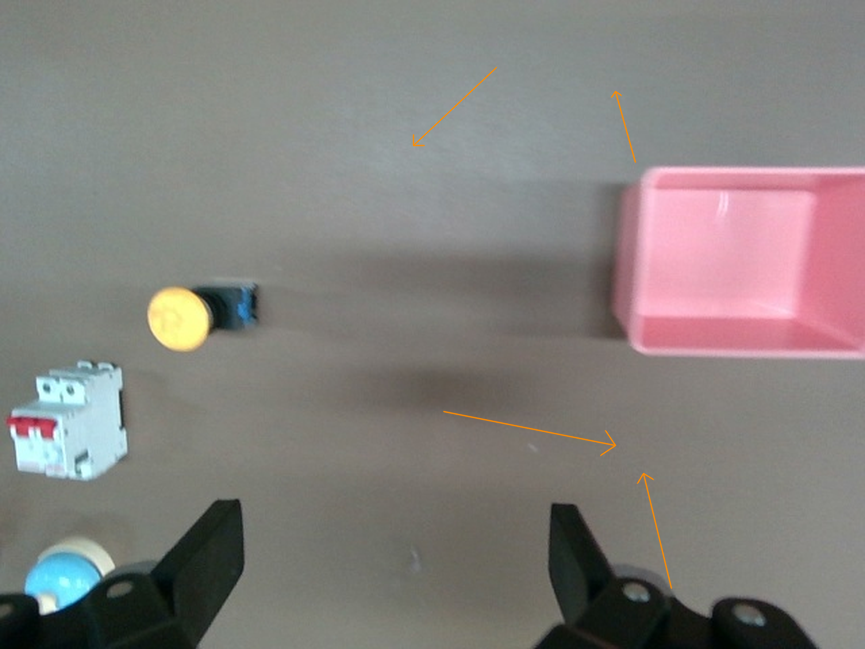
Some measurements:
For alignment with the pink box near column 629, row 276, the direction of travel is right.
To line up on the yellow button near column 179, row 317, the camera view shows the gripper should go up.
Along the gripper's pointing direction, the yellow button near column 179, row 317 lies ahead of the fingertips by 0.163 m.
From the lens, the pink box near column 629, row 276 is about 0.336 m away.
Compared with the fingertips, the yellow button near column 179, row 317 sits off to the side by 0.145 m to the left.
